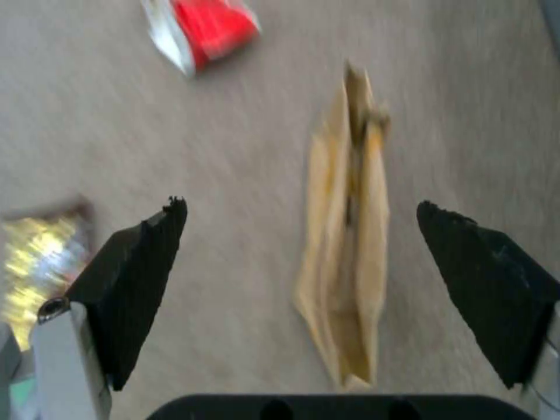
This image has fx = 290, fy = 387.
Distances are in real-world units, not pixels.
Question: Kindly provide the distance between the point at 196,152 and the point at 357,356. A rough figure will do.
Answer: 0.22m

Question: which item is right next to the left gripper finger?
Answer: The shiny gold wrapper is next to the left finger.

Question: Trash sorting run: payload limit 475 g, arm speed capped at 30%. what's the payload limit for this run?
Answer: 475 g

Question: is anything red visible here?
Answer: Yes, there's a red item at the top.

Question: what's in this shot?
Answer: A folded brown paper bag lies between two black gripper fingers on a greyish surface, with a crumpled red and silver item and a shiny gold wrapper nearby.

